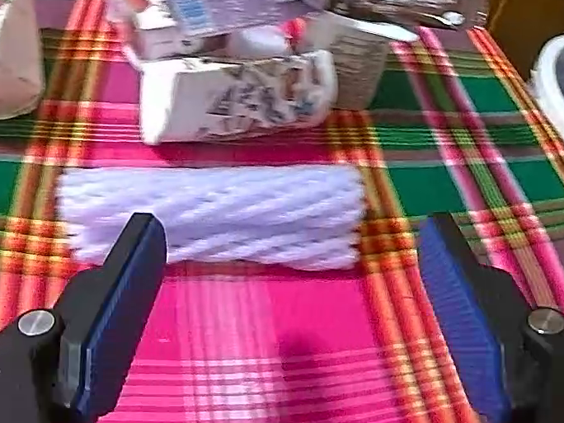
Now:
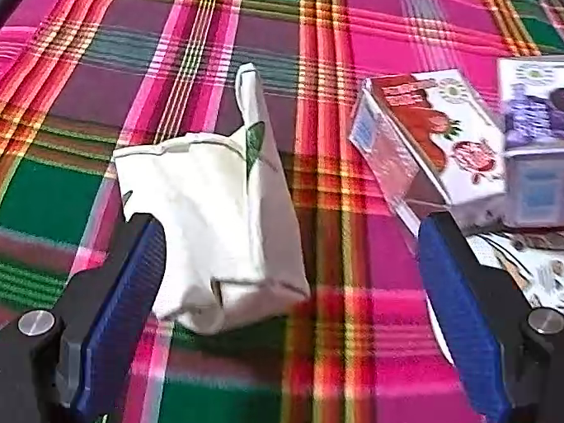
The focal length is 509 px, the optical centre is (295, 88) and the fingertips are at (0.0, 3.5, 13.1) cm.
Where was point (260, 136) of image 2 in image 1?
out of view
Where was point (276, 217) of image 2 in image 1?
[17, 33]
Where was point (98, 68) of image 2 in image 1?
out of view
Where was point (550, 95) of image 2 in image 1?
out of view
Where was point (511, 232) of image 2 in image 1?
[204, 54]
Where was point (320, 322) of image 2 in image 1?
[60, 122]
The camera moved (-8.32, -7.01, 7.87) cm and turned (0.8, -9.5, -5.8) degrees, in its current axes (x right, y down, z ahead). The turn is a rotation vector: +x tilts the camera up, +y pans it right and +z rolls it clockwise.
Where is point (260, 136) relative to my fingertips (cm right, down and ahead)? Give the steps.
Match in image 1: out of view, so can't triangulate
Estimated depth ≈ 15.9 cm
Right of the camera = (x - centre x) · depth / focal length = (260 - 295) · 15.9 / 509 = -1.1 cm
Down from the camera = (y - centre y) · depth / focal length = (136 - 88) · 15.9 / 509 = 1.5 cm
From the fingertips = (right, down, depth) - fingertips = (-1.1, 1.5, 15.9) - (0.0, 3.5, 13.1) = (-1.1, -2.0, 2.8) cm
Between the fingers? no
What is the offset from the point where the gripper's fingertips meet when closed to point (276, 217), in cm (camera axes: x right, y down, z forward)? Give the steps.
Match in image 1: (17, 33)
Lens distortion: too large to triangulate
Estimated depth ≈ 14.6 cm
Right of the camera = (x - centre x) · depth / focal length = (276 - 295) · 14.6 / 509 = -0.5 cm
Down from the camera = (y - centre y) · depth / focal length = (217 - 88) · 14.6 / 509 = 3.7 cm
From the fingertips = (right, down, depth) - fingertips = (-0.5, 3.7, 14.6) - (0.0, 3.5, 13.1) = (-0.5, 0.2, 1.5) cm
Between the fingers? maybe
